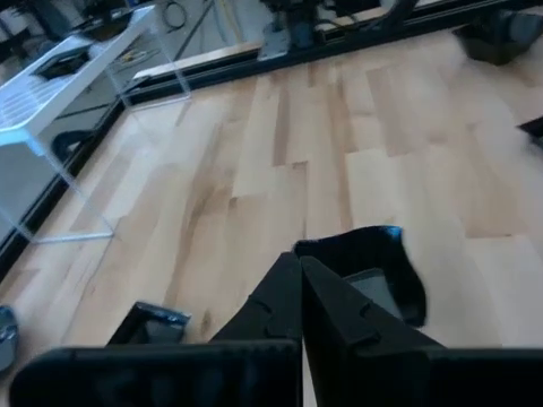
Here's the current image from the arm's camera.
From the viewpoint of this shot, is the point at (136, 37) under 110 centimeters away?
Yep
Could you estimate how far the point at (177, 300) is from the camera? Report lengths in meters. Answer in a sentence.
The z-distance from the camera to the point at (177, 300) is 0.331 meters.
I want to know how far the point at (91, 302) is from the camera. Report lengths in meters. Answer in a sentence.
Relative to the camera, the point at (91, 302) sits at a depth of 0.359 meters.
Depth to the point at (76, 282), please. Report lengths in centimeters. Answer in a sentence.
Seen from the camera, the point at (76, 282) lies at a depth of 38.8 centimeters.
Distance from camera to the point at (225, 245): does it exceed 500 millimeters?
Nope
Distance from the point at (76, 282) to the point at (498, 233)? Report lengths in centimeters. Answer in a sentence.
The actual distance between the point at (498, 233) and the point at (76, 282) is close to 40.6 centimeters.
